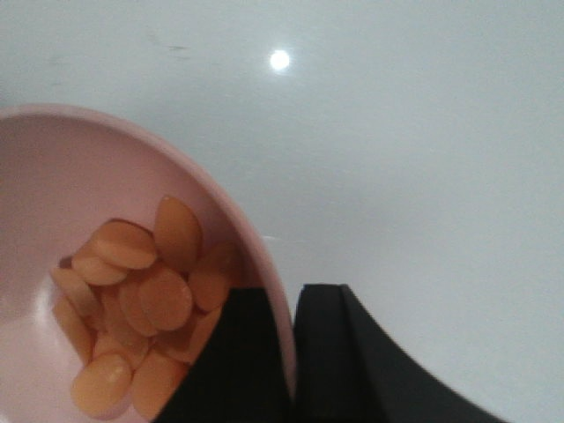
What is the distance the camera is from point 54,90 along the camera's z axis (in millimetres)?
309

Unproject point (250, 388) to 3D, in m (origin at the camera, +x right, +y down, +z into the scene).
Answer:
(-0.005, 0.032, 0.075)

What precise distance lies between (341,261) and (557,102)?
0.519ft

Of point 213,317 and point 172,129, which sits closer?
point 213,317

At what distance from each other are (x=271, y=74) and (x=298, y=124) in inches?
1.57

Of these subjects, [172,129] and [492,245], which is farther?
[172,129]

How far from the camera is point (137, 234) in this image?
0.487 ft

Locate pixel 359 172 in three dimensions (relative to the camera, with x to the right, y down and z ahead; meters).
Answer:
(0.049, -0.018, 0.266)

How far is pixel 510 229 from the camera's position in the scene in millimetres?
249

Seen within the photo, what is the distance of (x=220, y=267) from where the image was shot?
0.142 meters

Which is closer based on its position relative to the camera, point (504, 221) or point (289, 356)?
point (289, 356)

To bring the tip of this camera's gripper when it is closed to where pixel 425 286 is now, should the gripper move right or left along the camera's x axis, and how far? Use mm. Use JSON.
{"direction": "right", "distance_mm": 80}

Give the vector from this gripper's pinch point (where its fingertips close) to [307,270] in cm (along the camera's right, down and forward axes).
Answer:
(1.4, 0.9, 14.2)

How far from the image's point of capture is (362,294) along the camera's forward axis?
25.2 cm

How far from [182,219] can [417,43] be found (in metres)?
0.209

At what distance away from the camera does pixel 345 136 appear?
0.893ft

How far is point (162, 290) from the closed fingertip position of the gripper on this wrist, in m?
0.052

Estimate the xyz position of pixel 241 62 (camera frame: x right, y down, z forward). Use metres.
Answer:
(-0.026, -0.094, 0.293)

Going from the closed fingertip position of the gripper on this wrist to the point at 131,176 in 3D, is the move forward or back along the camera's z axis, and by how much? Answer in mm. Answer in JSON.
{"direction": "forward", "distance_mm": 19}

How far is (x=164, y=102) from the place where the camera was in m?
0.295

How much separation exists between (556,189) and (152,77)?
0.263 meters

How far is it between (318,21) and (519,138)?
14.5 cm

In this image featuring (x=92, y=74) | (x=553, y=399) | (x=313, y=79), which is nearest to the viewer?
(x=553, y=399)

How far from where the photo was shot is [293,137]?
0.908 feet

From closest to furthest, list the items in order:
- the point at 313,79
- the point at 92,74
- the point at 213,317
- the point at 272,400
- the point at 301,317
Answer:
the point at 272,400 < the point at 301,317 < the point at 213,317 < the point at 313,79 < the point at 92,74

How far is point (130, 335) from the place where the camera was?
0.150 metres

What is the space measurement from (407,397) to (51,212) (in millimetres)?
123
